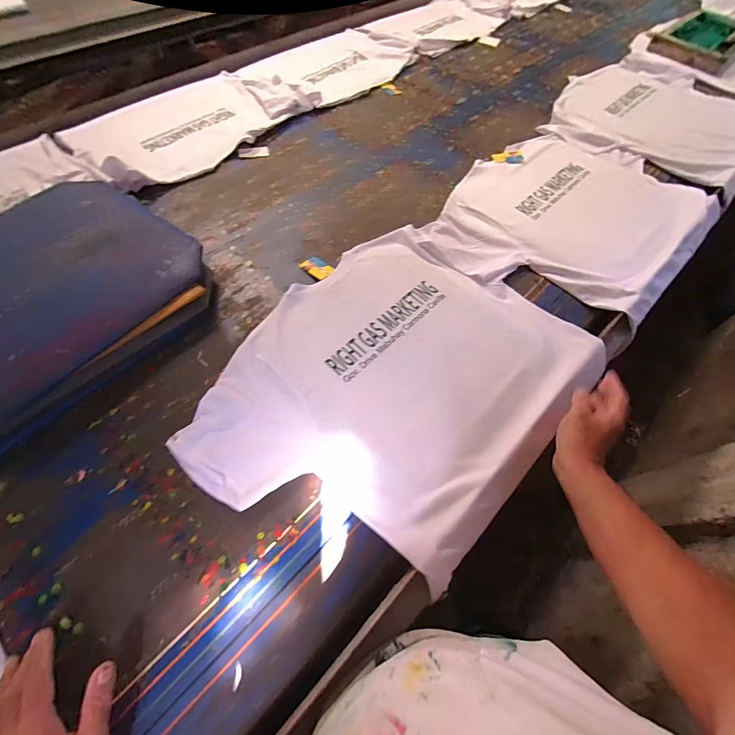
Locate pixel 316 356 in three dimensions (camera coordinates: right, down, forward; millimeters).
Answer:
(-83, -18, 600)

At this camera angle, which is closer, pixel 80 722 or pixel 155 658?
pixel 80 722

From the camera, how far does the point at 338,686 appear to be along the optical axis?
0.412 metres

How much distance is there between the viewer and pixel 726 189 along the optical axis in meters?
0.867

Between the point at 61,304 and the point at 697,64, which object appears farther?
the point at 697,64

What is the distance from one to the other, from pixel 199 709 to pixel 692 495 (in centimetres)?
108.5

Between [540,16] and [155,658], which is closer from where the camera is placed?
[155,658]

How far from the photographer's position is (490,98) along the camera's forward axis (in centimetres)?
107.8

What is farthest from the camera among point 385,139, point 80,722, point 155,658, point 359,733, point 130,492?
point 385,139

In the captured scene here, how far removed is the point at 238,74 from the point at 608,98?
1059 millimetres

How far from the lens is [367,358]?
605 millimetres

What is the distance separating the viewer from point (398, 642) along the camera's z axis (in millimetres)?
429

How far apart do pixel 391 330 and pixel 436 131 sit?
683 millimetres

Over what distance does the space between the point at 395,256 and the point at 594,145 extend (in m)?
0.670

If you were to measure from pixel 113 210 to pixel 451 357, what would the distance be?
68.0cm

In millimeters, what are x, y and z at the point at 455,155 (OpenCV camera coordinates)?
(221, -533, 921)

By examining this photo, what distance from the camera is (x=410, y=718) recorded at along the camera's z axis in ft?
1.009

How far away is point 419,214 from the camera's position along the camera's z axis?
818 mm

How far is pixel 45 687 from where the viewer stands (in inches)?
14.32

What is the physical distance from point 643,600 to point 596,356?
0.362 m

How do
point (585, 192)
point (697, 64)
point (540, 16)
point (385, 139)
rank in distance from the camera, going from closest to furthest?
point (585, 192), point (385, 139), point (697, 64), point (540, 16)

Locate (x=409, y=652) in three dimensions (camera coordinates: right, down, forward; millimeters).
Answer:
(43, 293, 377)

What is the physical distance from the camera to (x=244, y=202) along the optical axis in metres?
0.807
